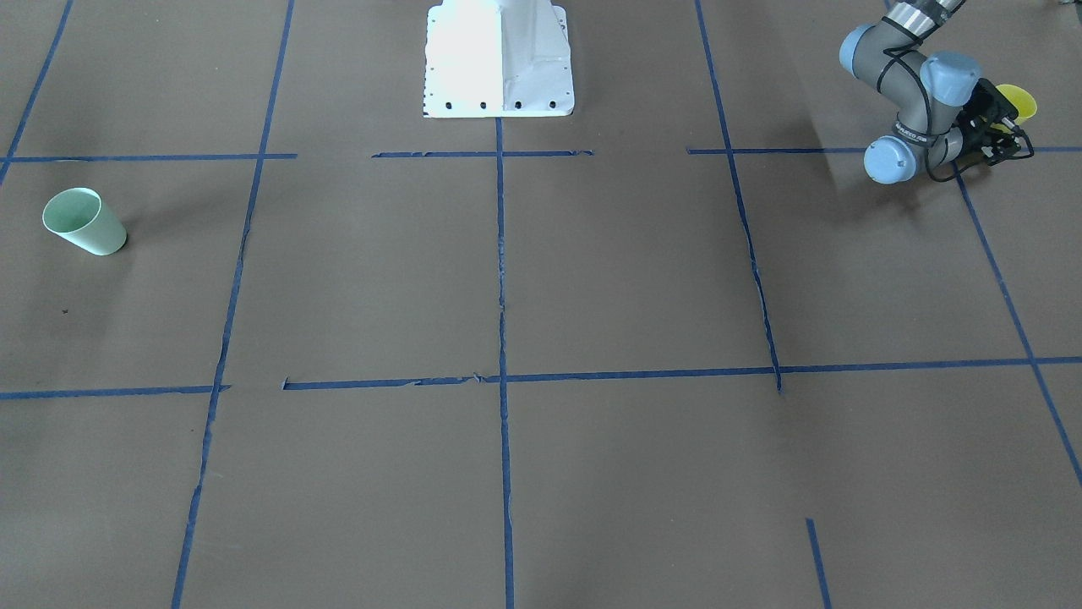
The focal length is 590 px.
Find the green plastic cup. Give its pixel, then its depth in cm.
(79, 215), 86.9 cm
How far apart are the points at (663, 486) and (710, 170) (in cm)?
54.0
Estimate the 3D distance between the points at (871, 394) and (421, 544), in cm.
66.2
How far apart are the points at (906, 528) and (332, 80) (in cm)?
114.1
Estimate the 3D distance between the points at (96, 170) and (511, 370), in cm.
75.7
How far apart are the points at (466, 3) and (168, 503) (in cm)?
82.9
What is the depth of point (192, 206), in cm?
92.8
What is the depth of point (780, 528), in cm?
76.1
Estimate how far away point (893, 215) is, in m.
0.981
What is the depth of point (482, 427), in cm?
80.7
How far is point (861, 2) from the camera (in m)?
1.193
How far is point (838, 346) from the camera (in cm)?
88.1
